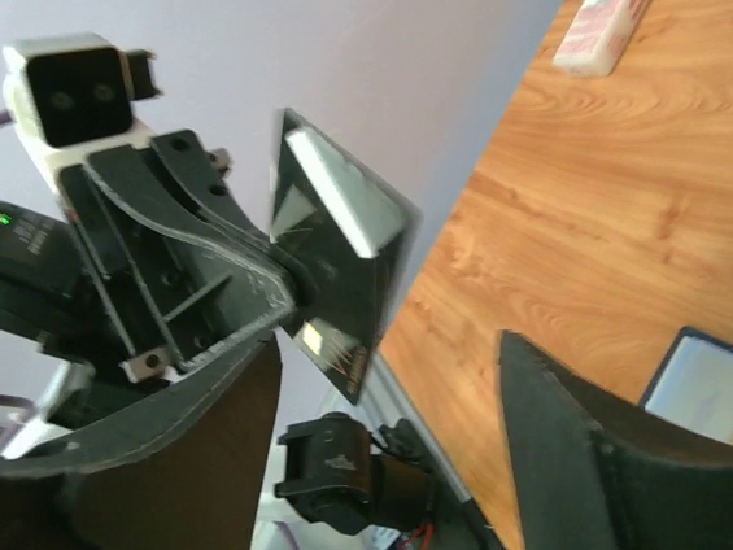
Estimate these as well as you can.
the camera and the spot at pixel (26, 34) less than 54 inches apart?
yes
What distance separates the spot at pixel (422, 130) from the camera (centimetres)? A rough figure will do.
Around 73 centimetres.
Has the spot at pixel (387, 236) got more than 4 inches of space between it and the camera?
yes
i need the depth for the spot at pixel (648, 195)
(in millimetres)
Roughly 441 millimetres from the viewpoint.
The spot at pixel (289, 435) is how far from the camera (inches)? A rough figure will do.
About 19 inches.
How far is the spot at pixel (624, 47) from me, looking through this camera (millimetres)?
It's 530 millimetres away.
